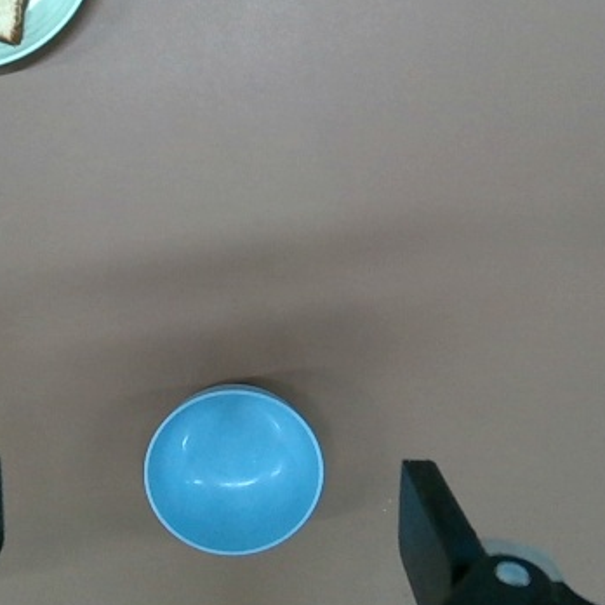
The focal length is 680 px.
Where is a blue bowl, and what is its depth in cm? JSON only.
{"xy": [235, 459], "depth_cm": 54.3}
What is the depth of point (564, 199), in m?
0.520
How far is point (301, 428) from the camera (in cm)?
51.6
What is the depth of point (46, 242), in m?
0.521
